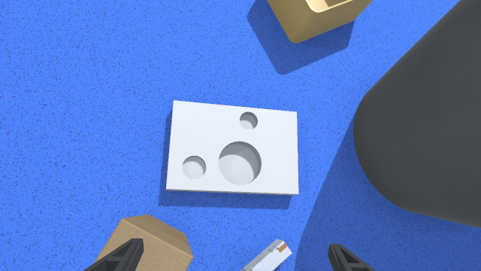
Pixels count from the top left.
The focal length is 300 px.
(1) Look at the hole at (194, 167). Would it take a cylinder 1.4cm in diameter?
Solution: Yes.
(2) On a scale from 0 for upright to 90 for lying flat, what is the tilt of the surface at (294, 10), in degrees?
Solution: 0
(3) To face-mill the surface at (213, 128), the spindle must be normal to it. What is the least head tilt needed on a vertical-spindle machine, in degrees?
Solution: 0
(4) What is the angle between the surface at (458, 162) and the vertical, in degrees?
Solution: 8
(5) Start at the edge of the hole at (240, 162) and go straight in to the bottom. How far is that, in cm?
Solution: 1.5
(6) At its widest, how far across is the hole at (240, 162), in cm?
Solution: 4.6
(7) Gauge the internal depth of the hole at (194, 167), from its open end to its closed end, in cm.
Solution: 0.6
